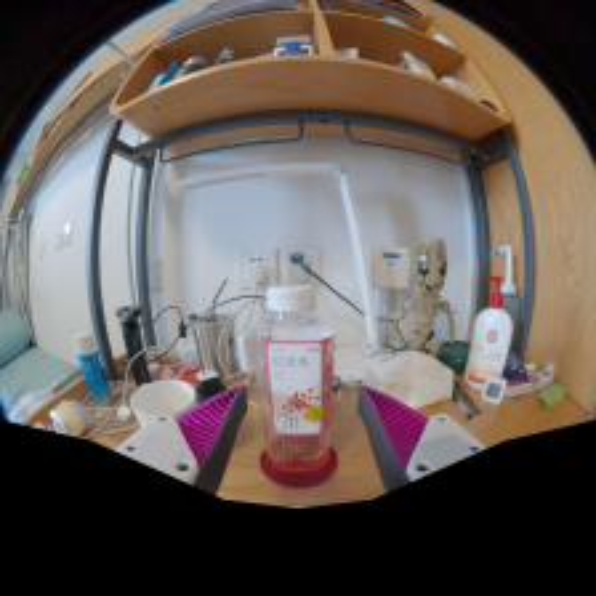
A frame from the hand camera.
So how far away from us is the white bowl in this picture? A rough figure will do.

222 mm

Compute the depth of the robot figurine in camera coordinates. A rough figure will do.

332 mm

